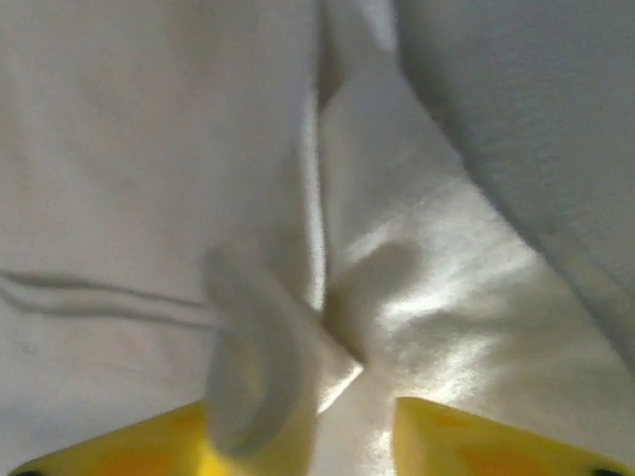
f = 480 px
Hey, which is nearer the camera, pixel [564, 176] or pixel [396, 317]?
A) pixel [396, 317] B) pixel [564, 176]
B
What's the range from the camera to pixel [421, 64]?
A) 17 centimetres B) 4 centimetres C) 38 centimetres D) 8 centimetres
D
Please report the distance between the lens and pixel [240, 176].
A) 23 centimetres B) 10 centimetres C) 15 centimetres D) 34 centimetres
B
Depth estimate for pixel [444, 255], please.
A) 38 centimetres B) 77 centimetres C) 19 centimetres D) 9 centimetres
D
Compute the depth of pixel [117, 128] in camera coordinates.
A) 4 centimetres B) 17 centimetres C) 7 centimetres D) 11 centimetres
D
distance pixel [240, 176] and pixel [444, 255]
4 centimetres
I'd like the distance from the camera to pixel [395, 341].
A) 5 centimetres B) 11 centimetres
B
